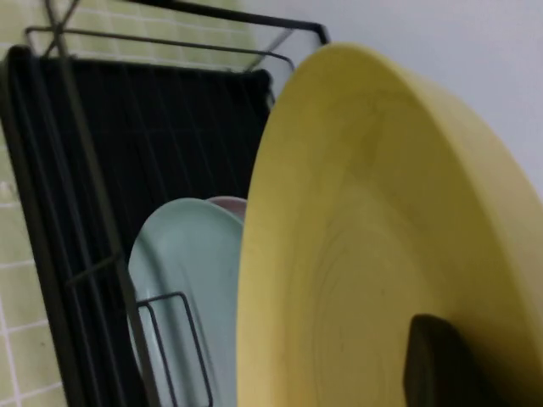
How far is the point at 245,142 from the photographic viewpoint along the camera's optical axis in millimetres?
602

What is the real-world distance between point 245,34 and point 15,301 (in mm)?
421

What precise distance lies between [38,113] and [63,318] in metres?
0.182

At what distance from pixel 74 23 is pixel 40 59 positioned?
0.065m

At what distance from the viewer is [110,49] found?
0.531m

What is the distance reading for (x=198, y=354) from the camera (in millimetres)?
392

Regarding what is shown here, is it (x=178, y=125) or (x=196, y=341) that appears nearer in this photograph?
(x=196, y=341)

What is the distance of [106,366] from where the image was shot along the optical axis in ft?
1.388

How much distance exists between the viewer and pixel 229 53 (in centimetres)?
63.1

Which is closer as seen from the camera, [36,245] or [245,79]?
[36,245]

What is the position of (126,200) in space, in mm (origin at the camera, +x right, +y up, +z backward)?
(-136, 13, -491)

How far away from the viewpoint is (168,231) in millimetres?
396

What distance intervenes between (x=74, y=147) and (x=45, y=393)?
0.211m

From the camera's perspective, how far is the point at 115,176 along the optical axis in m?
0.492

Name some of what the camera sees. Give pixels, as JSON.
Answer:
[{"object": "rack", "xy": [101, 194]}, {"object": "plate", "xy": [381, 245]}]

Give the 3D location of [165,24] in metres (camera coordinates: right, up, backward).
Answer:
(-0.117, 0.215, -0.584)

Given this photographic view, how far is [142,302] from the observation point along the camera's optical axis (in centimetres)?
40.0
